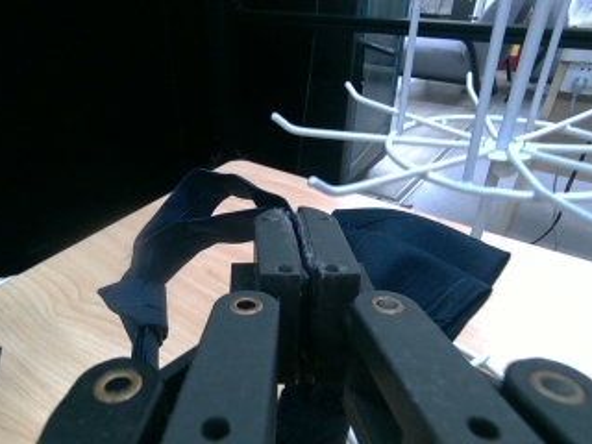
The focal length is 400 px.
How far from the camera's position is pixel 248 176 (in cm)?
60.7

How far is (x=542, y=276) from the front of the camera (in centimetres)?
43.2

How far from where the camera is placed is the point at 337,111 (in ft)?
4.79

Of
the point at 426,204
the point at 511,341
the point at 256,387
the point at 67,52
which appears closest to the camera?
the point at 256,387

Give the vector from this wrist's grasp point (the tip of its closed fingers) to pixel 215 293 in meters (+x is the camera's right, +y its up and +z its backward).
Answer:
(-0.078, -0.064, -0.278)

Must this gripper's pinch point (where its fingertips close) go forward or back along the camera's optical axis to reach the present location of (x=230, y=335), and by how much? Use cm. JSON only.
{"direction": "back", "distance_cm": 5.1}

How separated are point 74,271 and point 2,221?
0.71 m

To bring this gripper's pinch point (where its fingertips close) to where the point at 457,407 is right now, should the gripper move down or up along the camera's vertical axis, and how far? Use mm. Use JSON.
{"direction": "down", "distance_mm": 16}

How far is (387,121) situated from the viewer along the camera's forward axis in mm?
2051

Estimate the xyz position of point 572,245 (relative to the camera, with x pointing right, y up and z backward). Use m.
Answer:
(1.063, -0.089, -1.644)

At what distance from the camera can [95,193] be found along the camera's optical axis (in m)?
1.14

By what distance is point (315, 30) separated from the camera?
4.139 feet

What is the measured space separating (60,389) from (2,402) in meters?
0.04

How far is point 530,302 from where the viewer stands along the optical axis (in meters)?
0.40

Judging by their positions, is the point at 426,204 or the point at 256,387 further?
the point at 426,204

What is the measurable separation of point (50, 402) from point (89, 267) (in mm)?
163

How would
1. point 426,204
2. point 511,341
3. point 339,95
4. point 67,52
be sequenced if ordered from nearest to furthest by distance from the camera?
1. point 511,341
2. point 67,52
3. point 339,95
4. point 426,204

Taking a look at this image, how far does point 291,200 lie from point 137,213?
204mm

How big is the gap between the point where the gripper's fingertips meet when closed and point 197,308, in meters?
0.29

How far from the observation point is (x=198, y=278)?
16.07 inches

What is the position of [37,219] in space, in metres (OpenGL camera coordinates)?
(-0.685, 0.008, -1.008)

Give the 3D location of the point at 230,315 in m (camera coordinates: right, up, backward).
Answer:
(-0.011, -0.016, -0.067)

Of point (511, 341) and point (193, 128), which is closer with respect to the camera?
point (511, 341)

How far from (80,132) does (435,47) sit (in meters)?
2.20

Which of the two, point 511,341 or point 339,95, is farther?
point 339,95

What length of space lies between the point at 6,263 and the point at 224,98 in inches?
34.39

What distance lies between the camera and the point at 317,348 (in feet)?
0.27
